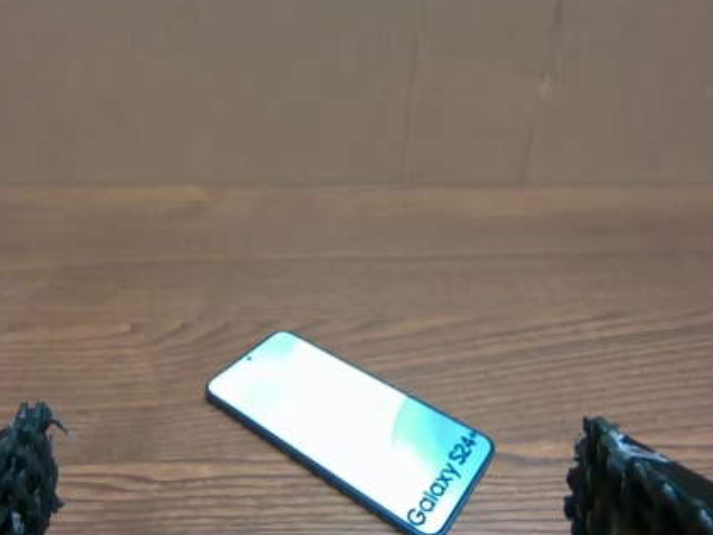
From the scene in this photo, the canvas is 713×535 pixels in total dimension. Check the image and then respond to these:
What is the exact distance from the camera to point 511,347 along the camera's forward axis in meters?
0.396

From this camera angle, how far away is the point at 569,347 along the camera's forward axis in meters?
0.401

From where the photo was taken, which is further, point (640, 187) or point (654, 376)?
point (640, 187)

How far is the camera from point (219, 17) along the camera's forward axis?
1.730 feet

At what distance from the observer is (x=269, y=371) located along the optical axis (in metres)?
0.343

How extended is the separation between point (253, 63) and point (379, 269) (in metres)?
0.256

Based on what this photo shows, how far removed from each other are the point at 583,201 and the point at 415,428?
0.418 meters

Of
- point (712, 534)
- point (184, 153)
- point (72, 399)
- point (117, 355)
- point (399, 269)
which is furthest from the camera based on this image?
point (184, 153)

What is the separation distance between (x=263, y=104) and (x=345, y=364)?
335 millimetres

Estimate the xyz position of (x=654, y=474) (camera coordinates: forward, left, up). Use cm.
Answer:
(8.1, -4.2, -2.9)

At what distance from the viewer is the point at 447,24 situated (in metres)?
0.563

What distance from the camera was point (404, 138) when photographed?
0.615 meters

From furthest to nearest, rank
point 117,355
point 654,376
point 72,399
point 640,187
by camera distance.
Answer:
point 640,187 > point 654,376 > point 117,355 > point 72,399

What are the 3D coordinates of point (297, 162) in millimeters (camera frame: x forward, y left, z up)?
(610, 66, 117)

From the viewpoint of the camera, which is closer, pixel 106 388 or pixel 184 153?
pixel 106 388

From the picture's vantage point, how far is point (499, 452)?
31.4cm

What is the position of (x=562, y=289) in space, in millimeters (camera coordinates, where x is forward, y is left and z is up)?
(466, -169, -18)

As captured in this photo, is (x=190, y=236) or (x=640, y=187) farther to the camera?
(x=640, y=187)

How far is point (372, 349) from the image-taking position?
1.254 feet

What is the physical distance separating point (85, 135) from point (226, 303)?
290 millimetres

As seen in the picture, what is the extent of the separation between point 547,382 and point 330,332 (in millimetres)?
148

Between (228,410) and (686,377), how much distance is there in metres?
0.301

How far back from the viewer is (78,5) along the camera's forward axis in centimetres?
50.4
